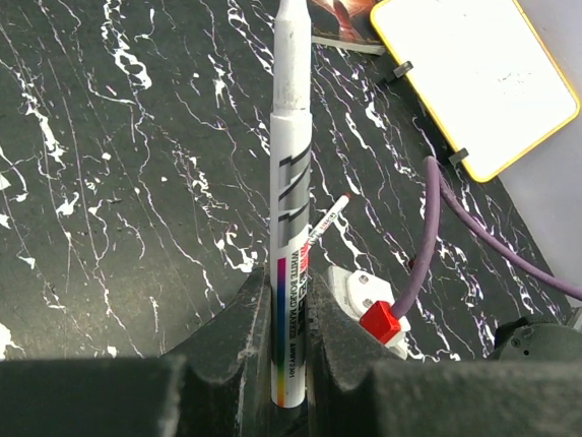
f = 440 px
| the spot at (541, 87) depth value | 64.8 centimetres |
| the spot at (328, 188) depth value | 49.0 centimetres |
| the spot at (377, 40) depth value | 63.9 centimetres |
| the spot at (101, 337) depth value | 30.4 centimetres |
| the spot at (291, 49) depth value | 9.6 centimetres |
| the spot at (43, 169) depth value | 32.3 centimetres |
